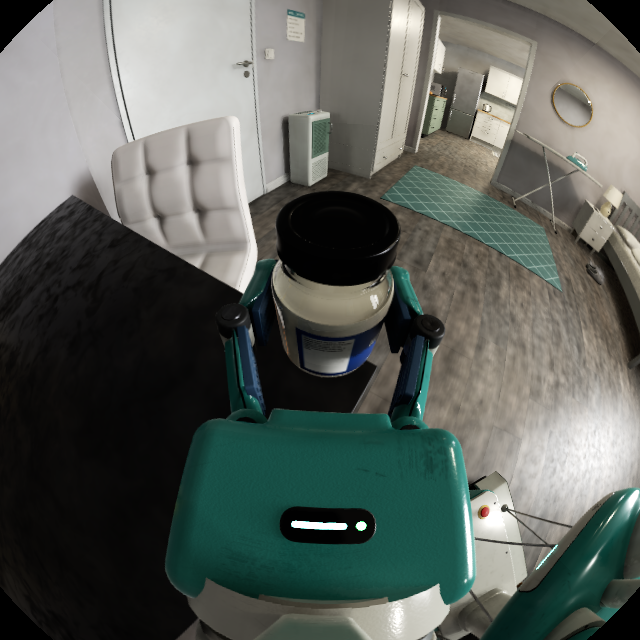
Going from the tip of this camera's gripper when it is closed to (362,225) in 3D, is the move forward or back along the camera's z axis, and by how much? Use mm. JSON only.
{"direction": "back", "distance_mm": 45}

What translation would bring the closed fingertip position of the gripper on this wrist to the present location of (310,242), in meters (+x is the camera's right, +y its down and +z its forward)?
(-0.009, -0.010, -0.054)

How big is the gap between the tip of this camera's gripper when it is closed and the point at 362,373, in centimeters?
8.4

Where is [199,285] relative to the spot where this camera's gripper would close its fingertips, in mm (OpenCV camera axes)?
(-132, -21, 105)

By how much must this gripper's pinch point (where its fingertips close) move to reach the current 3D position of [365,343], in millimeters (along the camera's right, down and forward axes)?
(16, 27, -14)

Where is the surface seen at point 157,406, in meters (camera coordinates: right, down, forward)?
(-0.132, 0.070, 0.166)

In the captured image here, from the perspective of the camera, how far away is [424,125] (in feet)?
10.691

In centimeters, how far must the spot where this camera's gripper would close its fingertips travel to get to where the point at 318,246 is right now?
5.6

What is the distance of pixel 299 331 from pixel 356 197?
0.213ft

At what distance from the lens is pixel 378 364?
1000 mm

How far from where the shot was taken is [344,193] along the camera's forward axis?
0.336 feet

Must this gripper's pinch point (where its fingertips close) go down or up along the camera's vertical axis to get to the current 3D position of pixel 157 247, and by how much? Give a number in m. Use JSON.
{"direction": "up", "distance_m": 0.082}

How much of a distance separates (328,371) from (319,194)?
0.092 metres

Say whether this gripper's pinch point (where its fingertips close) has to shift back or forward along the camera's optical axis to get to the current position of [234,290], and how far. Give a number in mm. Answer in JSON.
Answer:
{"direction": "forward", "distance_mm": 101}

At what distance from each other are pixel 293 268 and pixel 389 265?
1.42 inches

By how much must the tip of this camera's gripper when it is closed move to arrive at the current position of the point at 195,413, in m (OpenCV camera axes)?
(-0.101, 0.087, 0.031)

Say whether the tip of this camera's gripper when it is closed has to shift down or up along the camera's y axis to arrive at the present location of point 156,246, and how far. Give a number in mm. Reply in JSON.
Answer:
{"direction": "up", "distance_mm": 85}

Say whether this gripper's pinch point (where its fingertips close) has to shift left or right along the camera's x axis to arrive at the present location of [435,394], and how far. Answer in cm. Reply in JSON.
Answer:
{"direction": "right", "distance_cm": 46.6}

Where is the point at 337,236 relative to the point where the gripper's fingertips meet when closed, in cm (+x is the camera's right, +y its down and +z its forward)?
(0.0, -1.4, -4.9)

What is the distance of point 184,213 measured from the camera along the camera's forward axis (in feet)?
1.878
